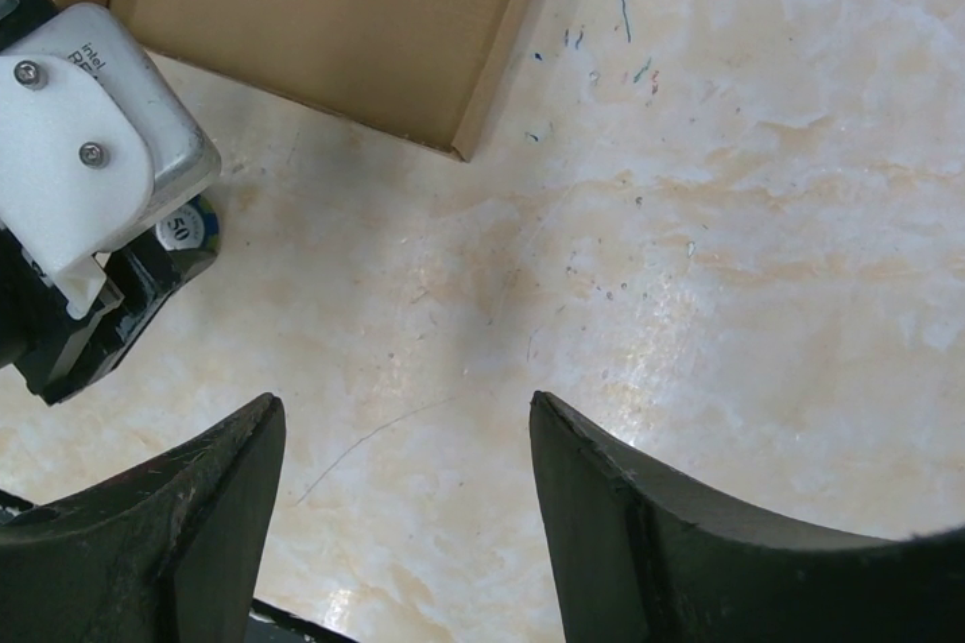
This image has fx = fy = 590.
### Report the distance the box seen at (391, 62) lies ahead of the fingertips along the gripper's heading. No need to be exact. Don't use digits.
eighteen centimetres

